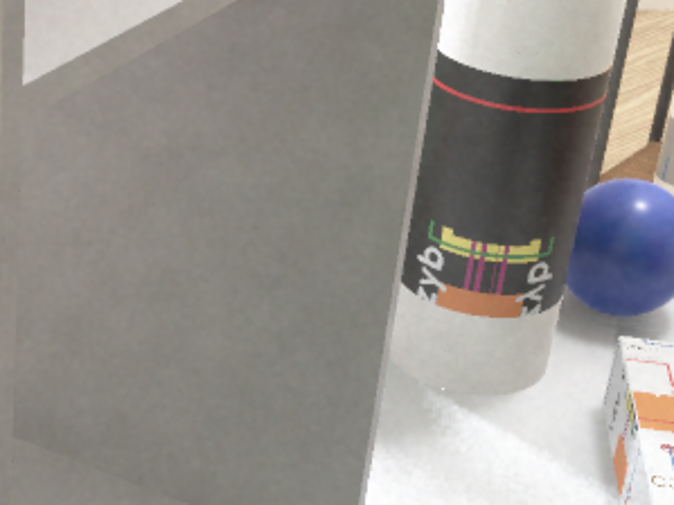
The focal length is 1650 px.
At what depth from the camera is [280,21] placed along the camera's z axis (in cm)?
54.1

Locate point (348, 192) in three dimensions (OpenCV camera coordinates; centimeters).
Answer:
(0.3, -2.0, 55.5)

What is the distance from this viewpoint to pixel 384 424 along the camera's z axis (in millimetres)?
718

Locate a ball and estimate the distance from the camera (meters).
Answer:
(632, 249), 0.793 meters

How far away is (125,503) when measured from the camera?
630 mm

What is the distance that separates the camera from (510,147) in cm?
69.6

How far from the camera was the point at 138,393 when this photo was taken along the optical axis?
0.625m

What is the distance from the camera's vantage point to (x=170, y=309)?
23.77 inches

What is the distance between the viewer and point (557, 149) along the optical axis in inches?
27.59

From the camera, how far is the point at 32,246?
619mm

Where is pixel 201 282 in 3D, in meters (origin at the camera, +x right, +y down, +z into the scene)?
(-0.049, 0.011, 0.593)
